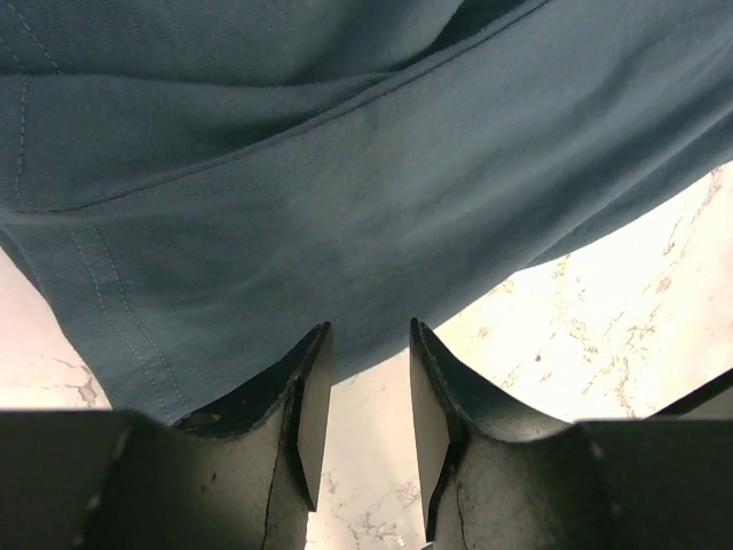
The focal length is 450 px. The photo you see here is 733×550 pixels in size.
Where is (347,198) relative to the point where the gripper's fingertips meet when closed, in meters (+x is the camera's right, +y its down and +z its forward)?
(-0.007, -0.045, 0.002)

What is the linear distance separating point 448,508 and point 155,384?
129 millimetres

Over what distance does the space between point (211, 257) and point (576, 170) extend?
5.95 inches

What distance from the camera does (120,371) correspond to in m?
0.157

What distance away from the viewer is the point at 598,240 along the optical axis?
22.8cm

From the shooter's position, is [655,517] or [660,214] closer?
[655,517]

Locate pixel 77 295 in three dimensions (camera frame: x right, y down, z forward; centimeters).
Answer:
(-9.2, 0.6, 13.9)

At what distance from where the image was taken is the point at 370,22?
0.403 ft

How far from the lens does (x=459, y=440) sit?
6.7cm

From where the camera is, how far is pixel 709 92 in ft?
0.631

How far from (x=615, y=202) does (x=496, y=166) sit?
71 mm

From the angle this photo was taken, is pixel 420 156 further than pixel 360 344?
No

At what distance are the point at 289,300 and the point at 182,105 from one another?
0.078 metres

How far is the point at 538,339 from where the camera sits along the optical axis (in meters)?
0.255

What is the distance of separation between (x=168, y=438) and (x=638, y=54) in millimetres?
207

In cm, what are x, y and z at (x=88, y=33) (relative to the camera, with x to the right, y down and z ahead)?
(-6.8, -5.8, 10.6)

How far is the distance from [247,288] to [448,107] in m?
0.092

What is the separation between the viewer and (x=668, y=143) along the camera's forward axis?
0.611ft

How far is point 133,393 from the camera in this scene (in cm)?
15.9

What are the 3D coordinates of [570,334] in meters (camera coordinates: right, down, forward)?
(0.117, 0.034, 0.265)

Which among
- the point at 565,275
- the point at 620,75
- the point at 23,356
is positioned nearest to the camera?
the point at 23,356

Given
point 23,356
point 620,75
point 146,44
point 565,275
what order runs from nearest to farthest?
point 146,44
point 23,356
point 620,75
point 565,275

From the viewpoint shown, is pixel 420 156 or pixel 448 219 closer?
pixel 420 156

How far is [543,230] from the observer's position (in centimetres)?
19.2

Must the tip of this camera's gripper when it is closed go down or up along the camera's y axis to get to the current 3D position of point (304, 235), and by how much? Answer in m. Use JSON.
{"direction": "up", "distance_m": 0.033}

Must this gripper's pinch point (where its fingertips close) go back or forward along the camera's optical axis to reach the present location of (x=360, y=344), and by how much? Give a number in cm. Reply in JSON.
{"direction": "forward", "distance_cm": 4.0}

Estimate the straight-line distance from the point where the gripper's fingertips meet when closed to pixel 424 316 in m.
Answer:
0.049
